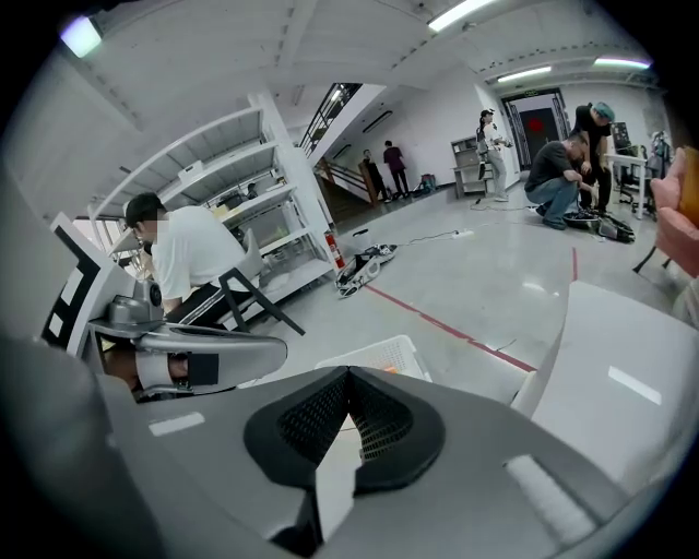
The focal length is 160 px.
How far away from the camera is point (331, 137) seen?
3880 mm

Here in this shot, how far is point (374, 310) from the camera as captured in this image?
1047 mm

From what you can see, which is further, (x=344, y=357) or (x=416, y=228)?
(x=416, y=228)

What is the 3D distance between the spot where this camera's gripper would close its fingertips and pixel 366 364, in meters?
0.532

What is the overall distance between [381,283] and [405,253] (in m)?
0.516

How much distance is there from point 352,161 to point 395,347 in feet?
21.369

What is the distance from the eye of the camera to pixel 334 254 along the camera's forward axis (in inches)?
74.07

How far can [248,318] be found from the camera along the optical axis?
54.82 inches

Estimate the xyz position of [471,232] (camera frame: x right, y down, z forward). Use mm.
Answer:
(1248, -542, 1424)

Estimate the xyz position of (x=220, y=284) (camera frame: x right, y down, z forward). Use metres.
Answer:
(-0.665, -0.003, 0.727)

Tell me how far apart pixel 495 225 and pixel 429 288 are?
4.261 ft

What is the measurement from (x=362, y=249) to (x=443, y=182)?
3277 millimetres

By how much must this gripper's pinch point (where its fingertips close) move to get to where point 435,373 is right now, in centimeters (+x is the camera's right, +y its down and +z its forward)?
(34.3, 29.5, 45.1)

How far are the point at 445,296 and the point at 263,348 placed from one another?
1.003 metres

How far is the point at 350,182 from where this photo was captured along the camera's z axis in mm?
4623

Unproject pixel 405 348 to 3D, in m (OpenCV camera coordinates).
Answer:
(0.200, 0.226, 0.547)

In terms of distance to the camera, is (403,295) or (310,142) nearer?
(403,295)

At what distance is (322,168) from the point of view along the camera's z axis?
528.7 centimetres

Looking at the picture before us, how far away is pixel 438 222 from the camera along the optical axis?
2071mm

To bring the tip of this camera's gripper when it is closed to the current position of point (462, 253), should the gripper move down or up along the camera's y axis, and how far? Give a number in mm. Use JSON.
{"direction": "up", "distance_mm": 308}

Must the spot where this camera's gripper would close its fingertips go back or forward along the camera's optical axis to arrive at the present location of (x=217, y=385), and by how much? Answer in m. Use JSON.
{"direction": "back", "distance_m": 0.027}

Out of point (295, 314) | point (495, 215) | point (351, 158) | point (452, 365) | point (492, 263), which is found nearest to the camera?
point (452, 365)

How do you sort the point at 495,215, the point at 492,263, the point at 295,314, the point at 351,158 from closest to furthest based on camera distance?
the point at 492,263
the point at 295,314
the point at 495,215
the point at 351,158

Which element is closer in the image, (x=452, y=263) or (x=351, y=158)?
(x=452, y=263)

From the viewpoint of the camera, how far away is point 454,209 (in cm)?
241.5

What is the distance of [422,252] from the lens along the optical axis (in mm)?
1475

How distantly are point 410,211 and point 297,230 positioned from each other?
2040mm
